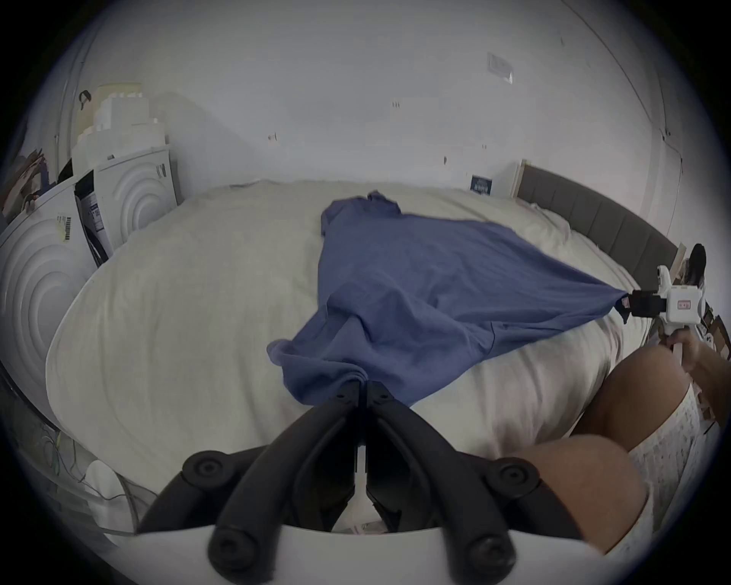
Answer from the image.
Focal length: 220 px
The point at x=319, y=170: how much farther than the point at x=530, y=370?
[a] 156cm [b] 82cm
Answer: [b] 82cm
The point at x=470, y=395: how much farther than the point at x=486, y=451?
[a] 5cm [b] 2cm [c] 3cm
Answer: [a] 5cm
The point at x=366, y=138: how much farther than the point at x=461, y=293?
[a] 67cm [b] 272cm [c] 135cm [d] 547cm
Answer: [a] 67cm
